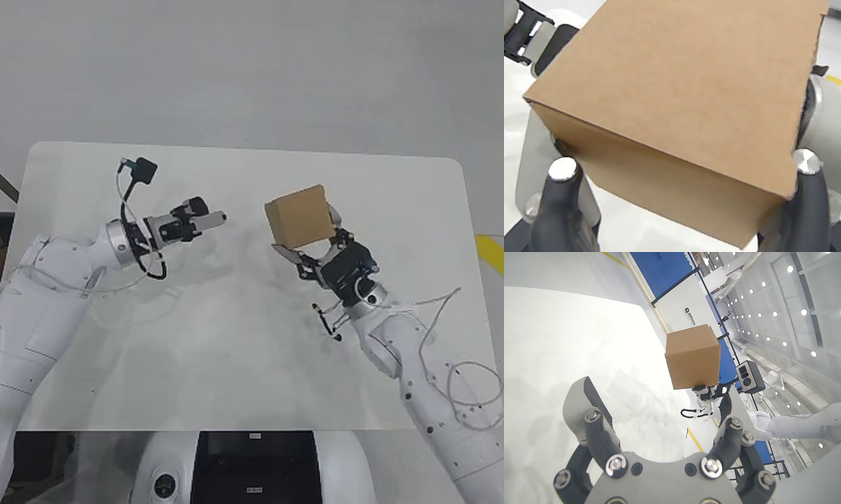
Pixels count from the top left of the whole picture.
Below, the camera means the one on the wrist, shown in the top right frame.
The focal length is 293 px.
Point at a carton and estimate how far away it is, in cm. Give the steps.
Pixel: (681, 74)
Edges: (545, 71), (798, 125)
Size in the image = √((798 − 545)² + (125 − 71)²) = 259 px
True size ≈ 7.5 cm
Distance from the camera = focal length × true size / size in the image = 293 × 7.5 / 259 = 8.5 cm
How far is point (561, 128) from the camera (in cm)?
8.9
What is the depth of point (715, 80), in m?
0.086
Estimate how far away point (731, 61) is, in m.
0.090
